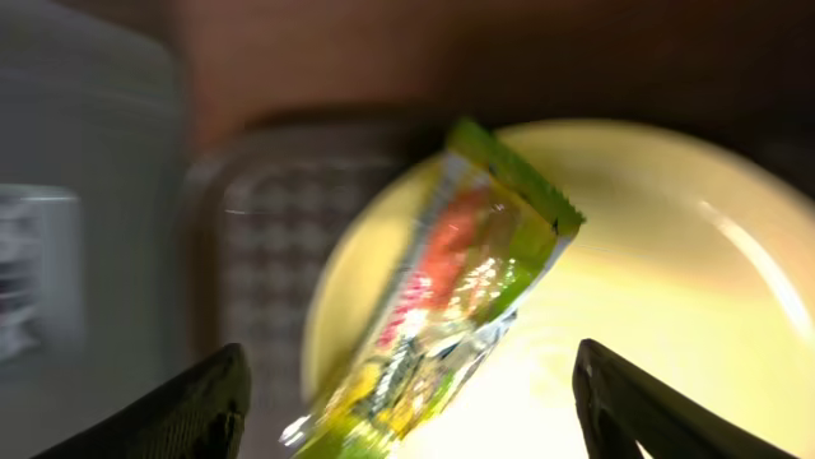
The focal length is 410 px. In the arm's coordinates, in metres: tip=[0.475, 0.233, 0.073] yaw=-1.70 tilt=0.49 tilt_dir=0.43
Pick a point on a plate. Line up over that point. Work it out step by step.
Plate: at (678, 282)
Spot straight below the gripper: (447, 320)
Error right in the picture ≈ 0.079 m
Error up in the picture ≈ 0.016 m
Picture right, in the arm's axes = (cos(yaw), sin(yaw)) = (cos(-1.70), sin(-1.70)) = (-0.129, -0.992)
Picture up, in the arm's axes = (-sin(yaw), cos(yaw)) = (0.992, -0.129)
Move = error right × picture right + error up × picture up = 0.079 × (-0.129, -0.992) + 0.016 × (0.992, -0.129) = (0.006, -0.080) m
New position = tip + move = (0.475, 0.233) + (0.006, -0.080) = (0.481, 0.153) m
Length of the move = √(0.006² + (-0.080)²) = 0.080 m
Lined up before the move (within 0.02 m)? 0.080 ≥ 0.02, so no
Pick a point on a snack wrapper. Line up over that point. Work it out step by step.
Snack wrapper: at (499, 222)
Spot straight below the gripper: (447, 320)
Error right in the picture ≈ 0.017 m
Error up in the picture ≈ 0.037 m
Picture right, in the arm's axes = (cos(yaw), sin(yaw)) = (cos(-1.70), sin(-1.70)) = (-0.129, -0.992)
Picture up, in the arm's axes = (-sin(yaw), cos(yaw)) = (0.992, -0.129)
Move = error right × picture right + error up × picture up = 0.017 × (-0.129, -0.992) + 0.037 × (0.992, -0.129) = (0.035, -0.022) m
New position = tip + move = (0.475, 0.233) + (0.035, -0.022) = (0.510, 0.211) m
Length of the move = √(0.035² + (-0.022)²) = 0.041 m
Lined up before the move (within 0.02 m)? 0.041 ≥ 0.02, so no
